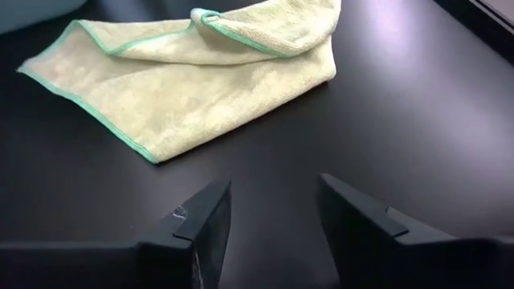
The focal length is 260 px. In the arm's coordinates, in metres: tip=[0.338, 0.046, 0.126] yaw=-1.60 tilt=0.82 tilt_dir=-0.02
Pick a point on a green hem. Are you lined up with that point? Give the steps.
Green hem: pixel (138, 148)
Going straight down, the gripper lands at: (269, 233)
Offset right in the picture ≈ -0.127 m
Offset up in the picture ≈ 0.078 m
Picture right, in the arm's axes = (cos(yaw), sin(yaw)) = (cos(-1.60), sin(-1.60)) = (-0.029, -1.000)
Picture up, in the arm's axes = (-sin(yaw), cos(yaw)) = (1.000, -0.029)
Move = offset right × picture right + offset up × picture up = -0.127 × (-0.029, -1.000) + 0.078 × (1.000, -0.029) = (0.082, 0.125) m
New position = tip + move = (0.338, 0.046) + (0.082, 0.125) = (0.420, 0.171) m
Distance to move = √(0.082² + 0.125²) = 0.149 m
Lined up (within 0.02 m)? 0.149 ≥ 0.02, so no
